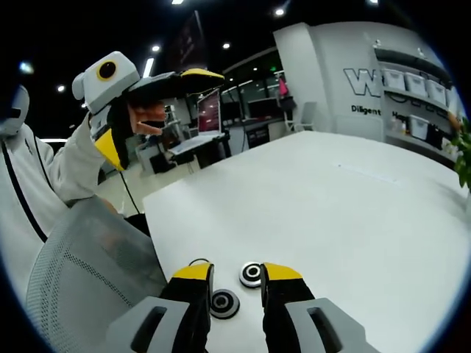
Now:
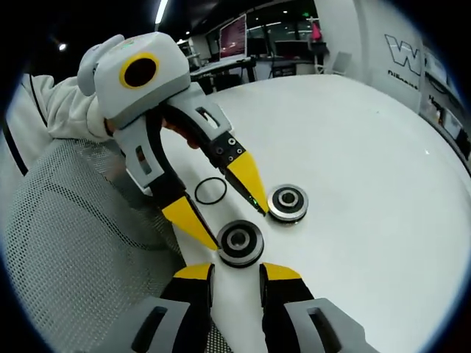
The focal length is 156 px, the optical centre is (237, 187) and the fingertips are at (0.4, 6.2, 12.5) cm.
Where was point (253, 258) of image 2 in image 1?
[232, 312]
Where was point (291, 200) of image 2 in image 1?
[255, 273]
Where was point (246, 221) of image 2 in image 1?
[225, 290]
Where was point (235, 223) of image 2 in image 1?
[218, 291]
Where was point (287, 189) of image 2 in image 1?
[253, 265]
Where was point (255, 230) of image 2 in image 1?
[232, 295]
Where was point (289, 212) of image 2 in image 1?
[256, 280]
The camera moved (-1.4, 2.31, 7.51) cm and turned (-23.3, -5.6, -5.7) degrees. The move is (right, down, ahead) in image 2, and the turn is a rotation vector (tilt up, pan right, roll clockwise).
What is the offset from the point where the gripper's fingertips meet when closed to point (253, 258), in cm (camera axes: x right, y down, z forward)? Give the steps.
In image 1: (232, 312)
Lens distortion: too large to triangulate
Estimated depth ≈ 12.1 cm
Right of the camera ≈ 1.3 cm
Down from the camera ≈ 5.9 cm
Offset = (right, down, depth) − fingertips = (1.3, 5.9, 12.1) − (0.4, 6.2, 12.5) = (0.9, -0.3, -0.4) cm
Between the fingers? yes
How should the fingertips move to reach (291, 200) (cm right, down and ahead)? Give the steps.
In image 1: (255, 273)
Lens distortion: noticeable, but triangulation still works here
With the camera's turn undone = (255, 273) rotated by (23.3, 5.6, 5.7) degrees = (263, 205)
Disparity in x = 263 − 291 = -28 px
Pixels from centre = 263 − 237 = 26 px
Depth = (focal length × move right − pixels from centre × move ahead) ÷ disparity = (156 × (-1.4) − 26 × 7.51) ÷ (-28) = (-218.4 − 195.26) ÷ (-28) = -413.66 ÷ (-28) = 14.8 cm
Right of the camera ≈ 5.4 cm
Down from the camera ≈ 1.2 cm
Offset = (right, down, depth) − fingertips = (5.4, 1.2, 14.8) − (0.4, 6.2, 12.5) = (5.0, -5.0, 2.3) cm
Between the fingers? no
